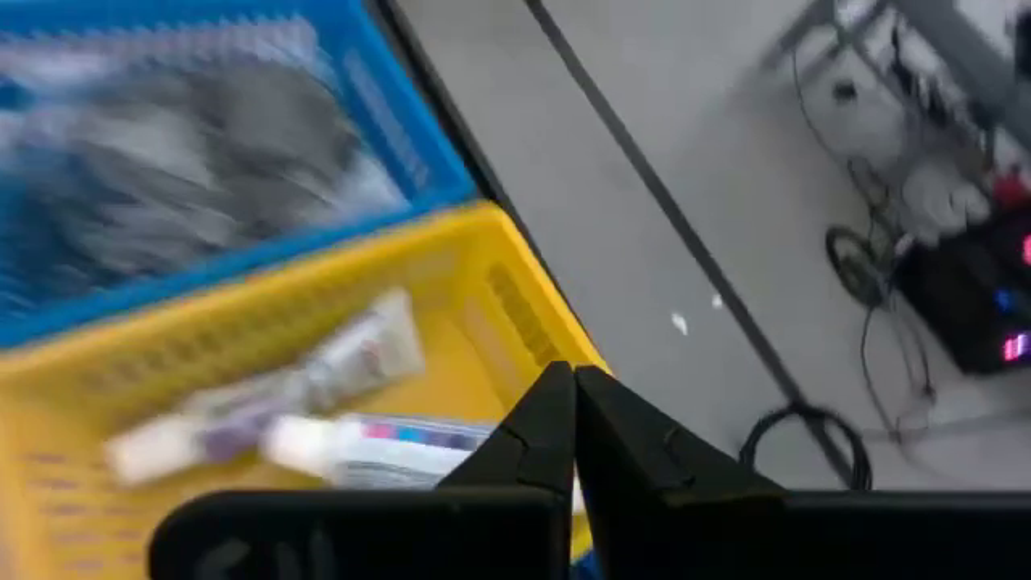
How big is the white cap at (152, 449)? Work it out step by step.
Real size ≈ 2.7 cm
Edge pixels: (110, 464), (199, 433)
Size in the image = √((199 - 110)² + (464 - 433)²) = 94 px
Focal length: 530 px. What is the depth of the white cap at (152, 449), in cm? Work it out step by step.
Depth = focal length · real size / size in the image = 530 · 2.7 / 94 = 15.2 cm
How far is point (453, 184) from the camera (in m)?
0.192
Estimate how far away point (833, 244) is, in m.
2.007
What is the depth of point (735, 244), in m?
1.790
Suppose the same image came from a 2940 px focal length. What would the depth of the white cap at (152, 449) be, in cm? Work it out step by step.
Depth = focal length · real size / size in the image = 2940 · 2.7 / 94 = 84.4 cm
